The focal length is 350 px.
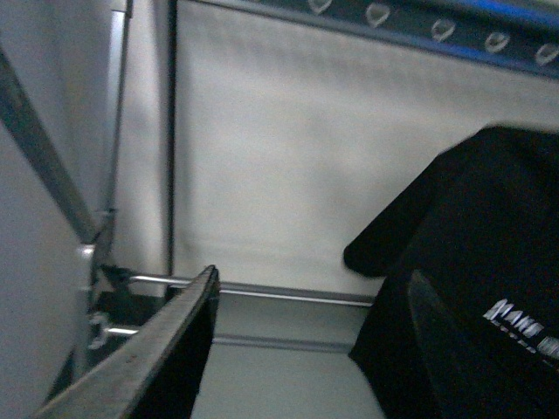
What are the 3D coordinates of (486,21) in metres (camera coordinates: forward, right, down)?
(0.315, 0.189, -0.176)

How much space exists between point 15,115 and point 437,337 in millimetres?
503

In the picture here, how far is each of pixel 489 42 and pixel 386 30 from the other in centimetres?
10.1

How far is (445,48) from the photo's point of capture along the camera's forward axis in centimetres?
33.8

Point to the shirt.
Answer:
(472, 279)

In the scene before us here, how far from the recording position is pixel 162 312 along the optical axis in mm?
75

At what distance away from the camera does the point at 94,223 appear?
729 millimetres

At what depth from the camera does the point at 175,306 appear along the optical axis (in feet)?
0.258

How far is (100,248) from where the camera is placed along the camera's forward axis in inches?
31.18

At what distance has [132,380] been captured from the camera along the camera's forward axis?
59 millimetres

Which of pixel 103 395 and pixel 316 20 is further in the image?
pixel 316 20

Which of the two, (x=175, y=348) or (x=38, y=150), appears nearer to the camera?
(x=175, y=348)

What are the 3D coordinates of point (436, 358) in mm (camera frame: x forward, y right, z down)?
(86, 39, 36)

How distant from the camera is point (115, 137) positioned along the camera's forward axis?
2.619 feet

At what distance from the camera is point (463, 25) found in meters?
0.321

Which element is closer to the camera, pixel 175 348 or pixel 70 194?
pixel 175 348

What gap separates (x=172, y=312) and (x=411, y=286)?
67 millimetres

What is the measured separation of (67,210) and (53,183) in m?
0.094
